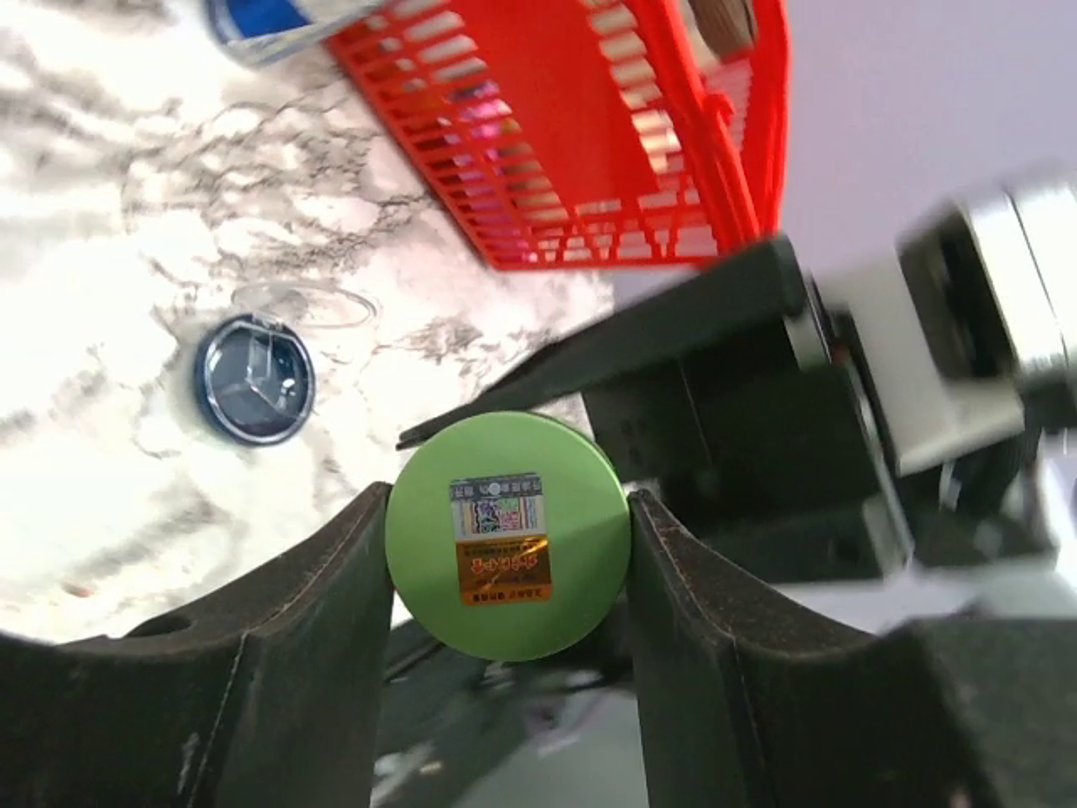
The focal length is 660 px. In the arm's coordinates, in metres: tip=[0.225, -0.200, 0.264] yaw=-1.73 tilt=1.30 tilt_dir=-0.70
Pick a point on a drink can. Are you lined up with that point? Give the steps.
Drink can: pixel (259, 32)
Spot straight below the gripper: left of the picture
Gap right in the picture ≈ 0.092 m
Gap up in the picture ≈ 0.247 m
Picture right, in the arm's axes = (cos(yaw), sin(yaw)) = (cos(-1.73), sin(-1.73)) = (-0.159, -0.987)
Picture up, in the arm's axes = (-sin(yaw), cos(yaw)) = (0.987, -0.159)
Move = gap right × picture right + gap up × picture up = 0.092 × (-0.159, -0.987) + 0.247 × (0.987, -0.159) = (0.229, -0.130) m
Target = tip + move = (0.225, -0.200) + (0.229, -0.130) = (0.454, -0.330) m
Length of the move = √(0.229² + (-0.130)²) = 0.263 m
Lined up (within 0.02 m)? 0.263 ≥ 0.02, so no
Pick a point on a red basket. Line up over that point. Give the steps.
Red basket: pixel (562, 125)
Spot straight below the gripper: left of the picture
Gap right in the picture ≈ 0.234 m
Gap up in the picture ≈ 0.230 m
Picture right, in the arm's axes = (cos(yaw), sin(yaw)) = (cos(-1.73), sin(-1.73)) = (-0.159, -0.987)
Picture up, in the arm's axes = (-sin(yaw), cos(yaw)) = (0.987, -0.159)
Move = gap right × picture right + gap up × picture up = 0.234 × (-0.159, -0.987) + 0.230 × (0.987, -0.159) = (0.190, -0.268) m
Target = tip + move = (0.225, -0.200) + (0.190, -0.268) = (0.415, -0.468) m
Length of the move = √(0.190² + (-0.268)²) = 0.329 m
Lined up already (within 0.02 m)? 0.329 ≥ 0.02, so no
